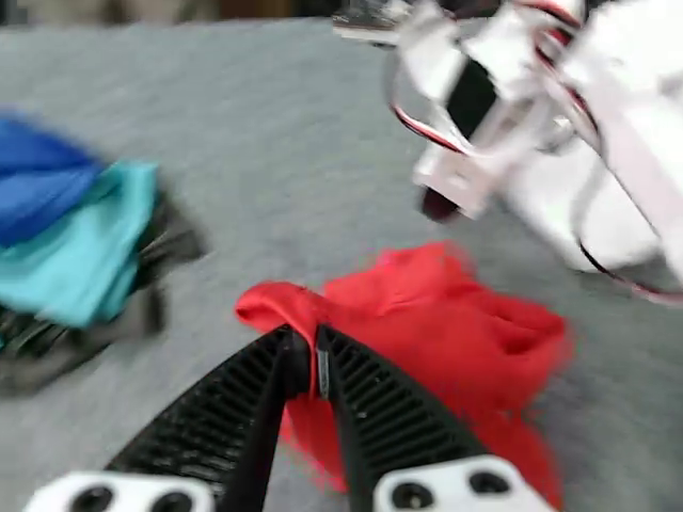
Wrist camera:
Find the depth of point column 378, row 259. Round it.
Answer:
Approx. 37 cm.
Depth reading at point column 345, row 106? Round it.
Answer:
Approx. 45 cm.
Camera distance of point column 187, row 113? Round it.
Answer:
Approx. 45 cm.
Which sits further from the lens, point column 134, row 449 or point column 196, row 282?
Answer:
Point column 196, row 282.
If I drew a straight line from point column 187, row 113 to point column 345, row 106, how long would it be? Round it.
Answer:
Approx. 15 cm.
